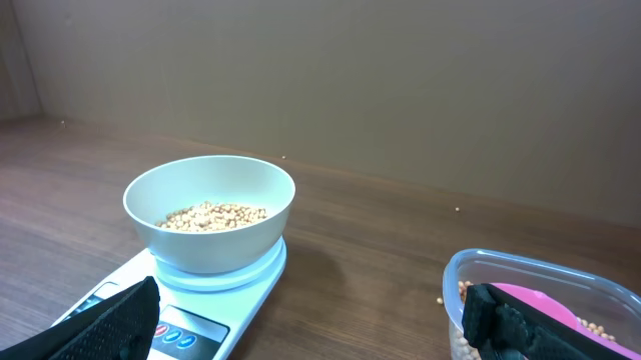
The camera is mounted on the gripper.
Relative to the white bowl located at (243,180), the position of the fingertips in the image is lower.
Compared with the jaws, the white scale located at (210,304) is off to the left.
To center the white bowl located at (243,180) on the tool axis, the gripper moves 9.4 centimetres left and 10.1 centimetres down.
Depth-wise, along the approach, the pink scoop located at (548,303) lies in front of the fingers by 13.3 centimetres.
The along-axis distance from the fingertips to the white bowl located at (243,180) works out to 30.0 centimetres.
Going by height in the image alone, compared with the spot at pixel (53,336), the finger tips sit higher.
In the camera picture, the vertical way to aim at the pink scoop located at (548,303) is down.
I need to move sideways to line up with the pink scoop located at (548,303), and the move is 19.5 centimetres right.
